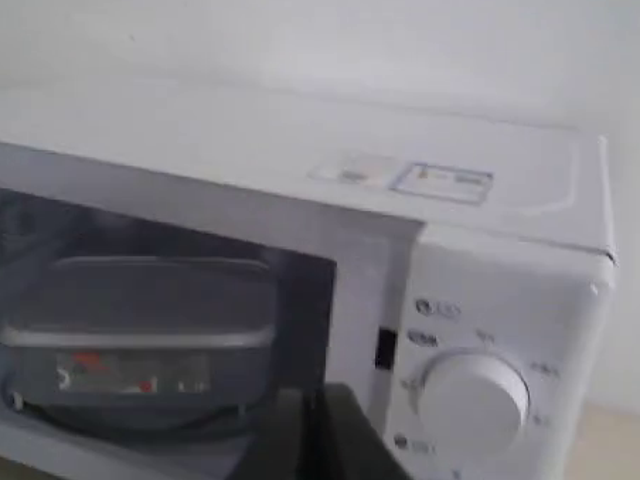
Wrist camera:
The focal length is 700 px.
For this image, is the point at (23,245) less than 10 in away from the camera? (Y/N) N
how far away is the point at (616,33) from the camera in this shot Somewhere near 528 mm.
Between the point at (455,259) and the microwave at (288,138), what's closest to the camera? Going with the point at (455,259).
